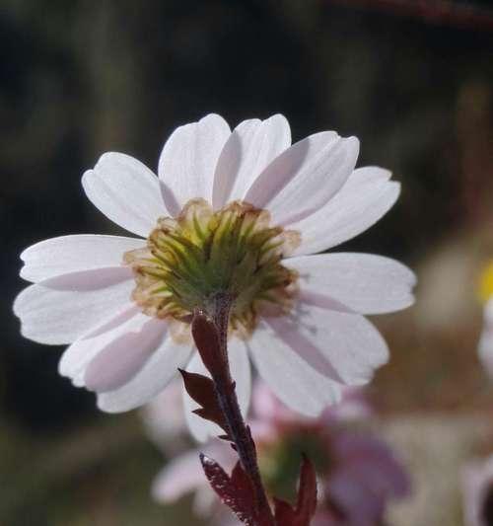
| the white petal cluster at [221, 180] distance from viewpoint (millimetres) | 85 |
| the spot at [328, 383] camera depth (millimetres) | 92 |
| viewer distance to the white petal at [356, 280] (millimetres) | 89 |
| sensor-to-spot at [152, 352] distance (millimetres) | 90 |
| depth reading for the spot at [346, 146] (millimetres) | 82 |
